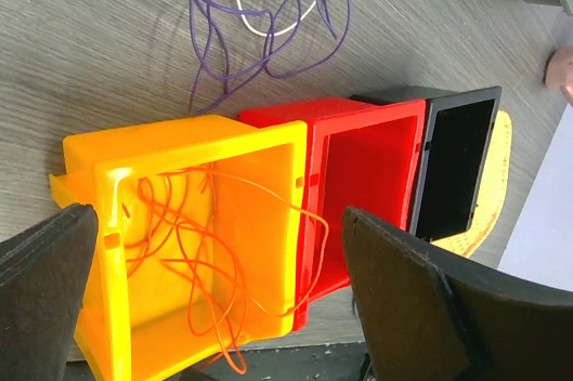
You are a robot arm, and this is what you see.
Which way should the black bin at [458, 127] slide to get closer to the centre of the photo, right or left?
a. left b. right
a
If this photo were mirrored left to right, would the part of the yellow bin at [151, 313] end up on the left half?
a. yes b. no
b
